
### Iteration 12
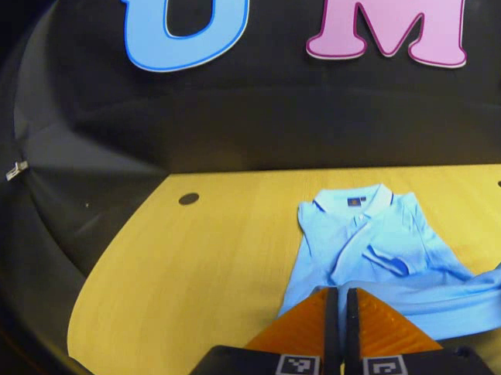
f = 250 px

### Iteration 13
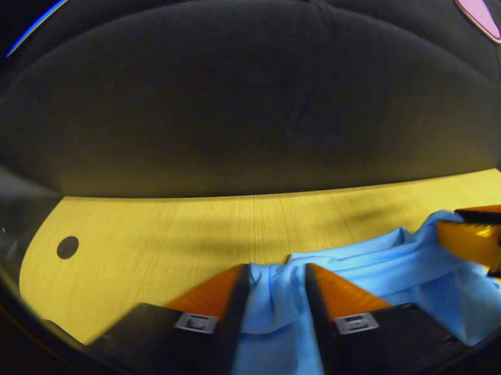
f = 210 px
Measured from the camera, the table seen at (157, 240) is 22.8 cm away.
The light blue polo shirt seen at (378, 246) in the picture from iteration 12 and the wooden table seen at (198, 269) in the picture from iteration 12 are 29.5 cm apart.
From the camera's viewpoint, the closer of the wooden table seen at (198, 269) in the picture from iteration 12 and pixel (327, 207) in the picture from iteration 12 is the wooden table seen at (198, 269) in the picture from iteration 12.
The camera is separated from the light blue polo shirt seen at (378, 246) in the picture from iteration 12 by 33.9 cm.
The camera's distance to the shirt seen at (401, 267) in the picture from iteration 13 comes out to 14.5 cm.
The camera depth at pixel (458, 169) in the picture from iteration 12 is 47.3 cm.
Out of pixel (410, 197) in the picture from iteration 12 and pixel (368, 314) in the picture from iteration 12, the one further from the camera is pixel (410, 197) in the picture from iteration 12.
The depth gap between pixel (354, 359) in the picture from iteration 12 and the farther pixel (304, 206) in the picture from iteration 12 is 40.4 cm.
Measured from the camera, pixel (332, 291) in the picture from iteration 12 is 12.7 cm away.
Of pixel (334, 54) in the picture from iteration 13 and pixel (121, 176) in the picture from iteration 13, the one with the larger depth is pixel (121, 176) in the picture from iteration 13.
